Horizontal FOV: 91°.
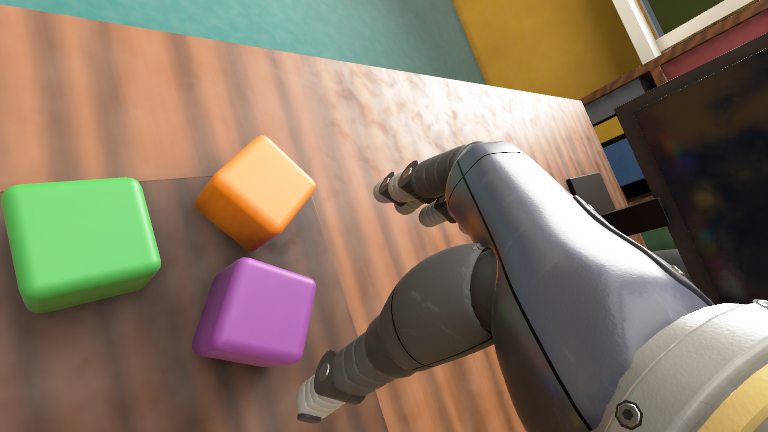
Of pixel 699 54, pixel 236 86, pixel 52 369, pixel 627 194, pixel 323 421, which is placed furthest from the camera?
pixel 627 194

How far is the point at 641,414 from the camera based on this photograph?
0.06 m

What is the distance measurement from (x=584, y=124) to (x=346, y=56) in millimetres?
1044

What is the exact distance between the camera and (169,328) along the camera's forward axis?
0.888ft

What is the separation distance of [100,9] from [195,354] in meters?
1.23

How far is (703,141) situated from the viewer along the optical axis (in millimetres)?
715

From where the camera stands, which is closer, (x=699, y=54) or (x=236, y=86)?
(x=236, y=86)

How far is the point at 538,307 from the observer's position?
7.7 centimetres

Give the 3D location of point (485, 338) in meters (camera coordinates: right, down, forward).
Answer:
(0.026, 0.032, 0.098)

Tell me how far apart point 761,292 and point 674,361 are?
0.91m

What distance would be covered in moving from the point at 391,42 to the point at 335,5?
331mm

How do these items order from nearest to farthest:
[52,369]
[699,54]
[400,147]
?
[52,369] → [400,147] → [699,54]

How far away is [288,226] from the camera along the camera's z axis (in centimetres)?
35.7

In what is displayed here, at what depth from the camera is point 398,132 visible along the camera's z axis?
20.47 inches

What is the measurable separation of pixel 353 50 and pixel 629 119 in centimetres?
124.0

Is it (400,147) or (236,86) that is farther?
(400,147)

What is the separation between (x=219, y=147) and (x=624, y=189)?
77.79 inches

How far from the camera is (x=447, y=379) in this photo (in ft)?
1.41

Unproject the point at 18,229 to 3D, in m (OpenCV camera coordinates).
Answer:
(-0.189, 0.007, 0.195)

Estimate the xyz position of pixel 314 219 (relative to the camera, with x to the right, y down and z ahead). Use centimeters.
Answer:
(-7.0, 0.4, 37.8)

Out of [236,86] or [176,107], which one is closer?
[176,107]

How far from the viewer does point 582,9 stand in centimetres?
198.3

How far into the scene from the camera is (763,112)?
2.143 ft
